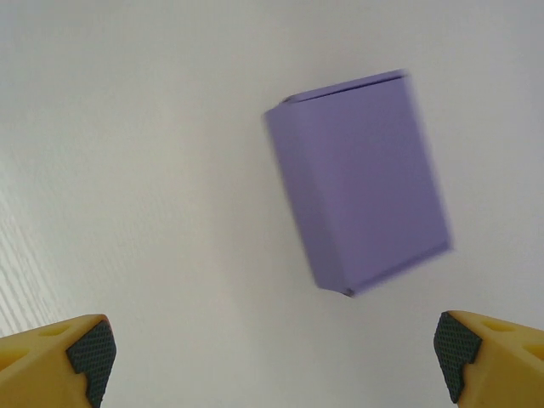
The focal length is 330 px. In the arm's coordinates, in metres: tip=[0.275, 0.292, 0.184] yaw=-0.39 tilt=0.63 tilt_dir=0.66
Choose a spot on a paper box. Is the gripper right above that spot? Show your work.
Paper box: pixel (361, 183)
Spot straight below the gripper: (202, 269)
Error right in the image: about 0.095 m
Error up in the image: about 0.058 m
Image right, in the arm's axes = (cos(yaw), sin(yaw)) = (cos(-0.39), sin(-0.39)) = (0.925, -0.380)
Image up, in the arm's axes = (-sin(yaw), cos(yaw)) = (0.380, 0.925)
Move = error right * image right + error up * image up = 0.095 * (0.925, -0.380) + 0.058 * (0.380, 0.925) = (0.110, 0.018) m
Target = tip + move = (0.275, 0.292) + (0.110, 0.018) = (0.385, 0.310) m
Distance to move = sqrt(0.110^2 + 0.018^2) = 0.111 m
Lined up (within 0.02 m)? 0.111 >= 0.02, so no
